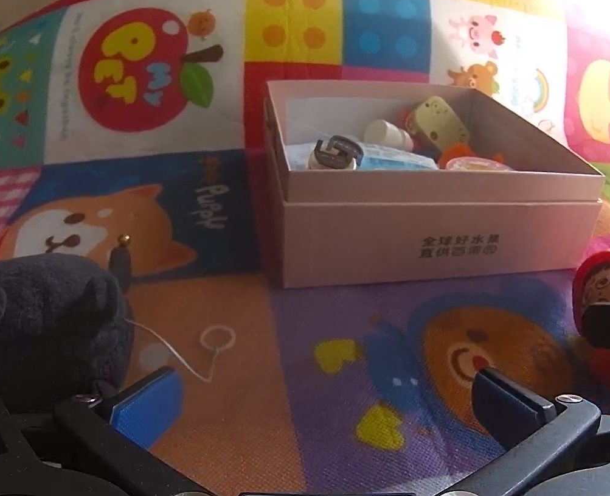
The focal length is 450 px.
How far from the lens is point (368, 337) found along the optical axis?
21.8 cm

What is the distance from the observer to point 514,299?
24.3 centimetres

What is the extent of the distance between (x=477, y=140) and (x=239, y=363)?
301 millimetres

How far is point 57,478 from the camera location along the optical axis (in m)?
0.061

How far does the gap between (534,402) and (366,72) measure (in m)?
0.410

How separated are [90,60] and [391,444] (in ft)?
1.394

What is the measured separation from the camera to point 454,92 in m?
0.390

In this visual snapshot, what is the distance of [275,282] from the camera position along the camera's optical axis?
25.1 centimetres

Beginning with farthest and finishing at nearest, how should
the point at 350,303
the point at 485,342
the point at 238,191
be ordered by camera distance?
the point at 238,191 > the point at 350,303 > the point at 485,342

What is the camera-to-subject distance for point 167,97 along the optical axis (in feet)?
1.342

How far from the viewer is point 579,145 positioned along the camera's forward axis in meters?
0.503

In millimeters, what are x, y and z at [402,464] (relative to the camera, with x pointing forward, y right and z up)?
(159, 37, -84)

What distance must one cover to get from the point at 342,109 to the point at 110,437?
1.156 feet

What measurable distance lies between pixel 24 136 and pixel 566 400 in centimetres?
46.9

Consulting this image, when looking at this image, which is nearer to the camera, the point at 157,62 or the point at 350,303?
the point at 350,303

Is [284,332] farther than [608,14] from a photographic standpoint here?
No

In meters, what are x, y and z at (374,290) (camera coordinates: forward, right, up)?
(0.247, 0.038, -0.023)

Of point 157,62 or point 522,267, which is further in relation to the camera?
point 157,62

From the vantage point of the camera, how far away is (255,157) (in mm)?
397

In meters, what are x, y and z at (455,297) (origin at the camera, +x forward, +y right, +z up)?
(0.243, 0.084, -0.027)

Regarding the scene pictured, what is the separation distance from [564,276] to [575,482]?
240 millimetres

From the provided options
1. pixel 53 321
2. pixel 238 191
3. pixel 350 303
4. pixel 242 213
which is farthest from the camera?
pixel 238 191

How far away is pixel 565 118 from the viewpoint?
500 millimetres
